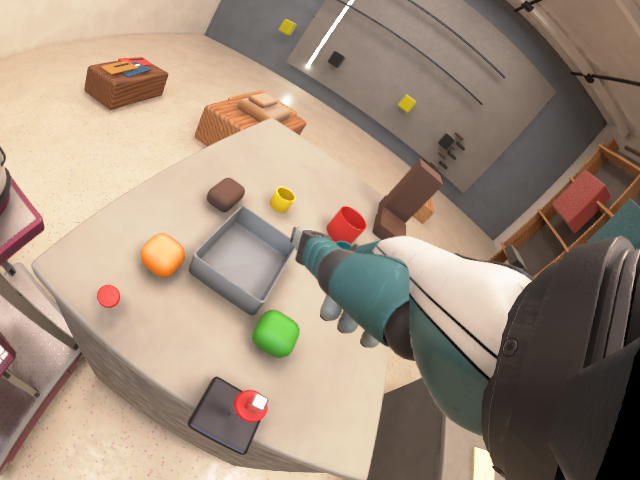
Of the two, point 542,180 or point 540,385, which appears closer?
point 540,385

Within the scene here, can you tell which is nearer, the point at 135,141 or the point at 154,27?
the point at 135,141

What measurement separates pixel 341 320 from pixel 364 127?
5648 millimetres

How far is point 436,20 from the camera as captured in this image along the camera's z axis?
11.878 feet

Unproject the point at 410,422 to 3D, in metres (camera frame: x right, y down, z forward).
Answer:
(0.414, 0.836, 1.072)

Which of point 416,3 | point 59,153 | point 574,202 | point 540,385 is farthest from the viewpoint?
point 416,3

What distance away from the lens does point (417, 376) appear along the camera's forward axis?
1841 mm

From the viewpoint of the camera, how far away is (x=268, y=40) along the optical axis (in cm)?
469.7

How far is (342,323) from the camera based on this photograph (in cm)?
18.8

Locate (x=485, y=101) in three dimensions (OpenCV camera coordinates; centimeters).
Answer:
(302.6, -253.3, 416.2)

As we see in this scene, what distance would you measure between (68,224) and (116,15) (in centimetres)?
396.5

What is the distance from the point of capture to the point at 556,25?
2431 mm

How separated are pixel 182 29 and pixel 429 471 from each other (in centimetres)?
685.2

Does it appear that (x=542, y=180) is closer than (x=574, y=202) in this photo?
No

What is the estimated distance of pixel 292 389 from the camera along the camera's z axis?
1.556 feet

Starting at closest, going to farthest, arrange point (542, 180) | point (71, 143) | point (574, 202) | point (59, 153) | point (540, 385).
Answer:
point (540, 385) → point (59, 153) → point (71, 143) → point (574, 202) → point (542, 180)

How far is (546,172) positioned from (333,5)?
17.635 feet

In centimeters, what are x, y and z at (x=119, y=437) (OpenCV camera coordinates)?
(-80.0, 78.8, 73.7)

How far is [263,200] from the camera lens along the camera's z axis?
0.788 metres

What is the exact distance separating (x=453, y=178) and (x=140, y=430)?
19.259 feet

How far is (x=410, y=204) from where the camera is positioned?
1044 millimetres

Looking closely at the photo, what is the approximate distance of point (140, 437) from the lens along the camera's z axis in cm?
79.1

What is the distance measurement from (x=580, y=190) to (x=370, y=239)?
408.0 centimetres
